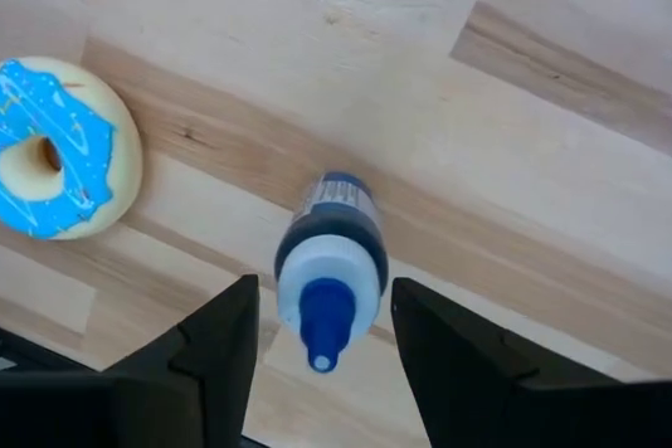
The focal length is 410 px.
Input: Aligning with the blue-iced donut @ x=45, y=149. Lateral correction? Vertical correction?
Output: 124 mm left, then 21 mm up
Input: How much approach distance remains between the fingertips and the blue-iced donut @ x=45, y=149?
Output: around 94 mm
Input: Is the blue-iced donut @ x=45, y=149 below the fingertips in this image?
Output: no
